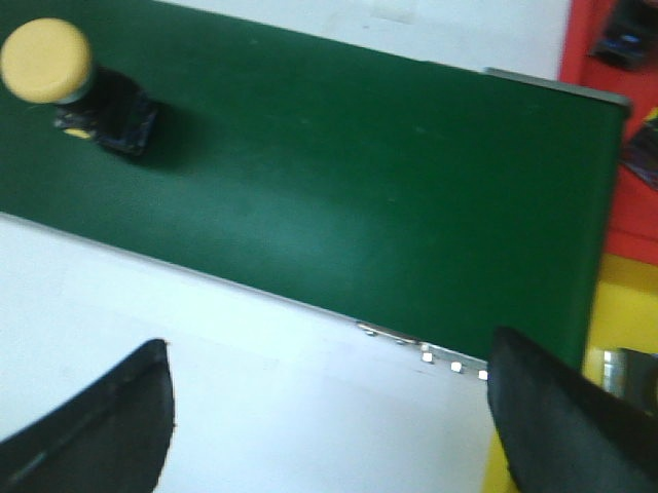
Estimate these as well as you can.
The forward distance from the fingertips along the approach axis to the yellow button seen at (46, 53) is 13 cm.
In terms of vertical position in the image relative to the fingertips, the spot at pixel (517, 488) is further down.
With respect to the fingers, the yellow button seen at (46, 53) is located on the left.
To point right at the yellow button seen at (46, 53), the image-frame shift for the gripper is up.
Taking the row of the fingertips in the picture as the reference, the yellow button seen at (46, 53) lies above it.
